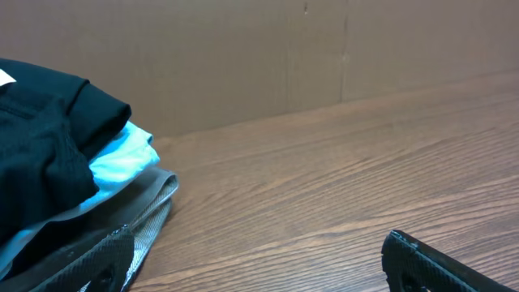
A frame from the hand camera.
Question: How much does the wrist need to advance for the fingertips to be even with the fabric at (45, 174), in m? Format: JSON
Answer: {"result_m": 0.073}

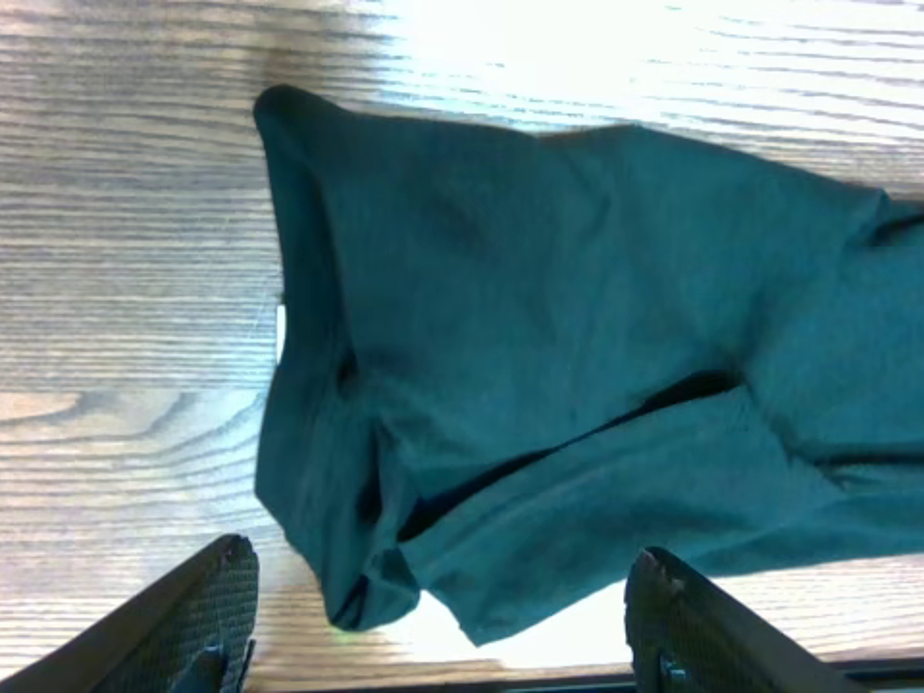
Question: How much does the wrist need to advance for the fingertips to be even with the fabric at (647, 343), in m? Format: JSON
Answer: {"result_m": 0.155}

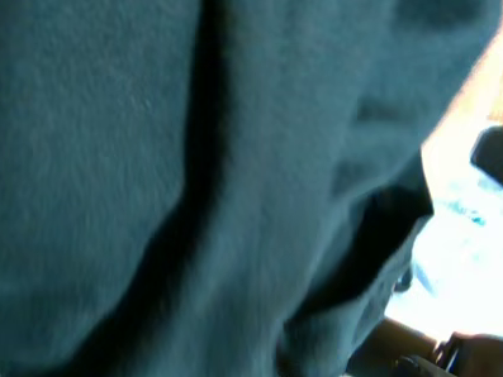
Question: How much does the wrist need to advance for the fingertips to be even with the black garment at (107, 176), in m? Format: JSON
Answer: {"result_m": 0.015}

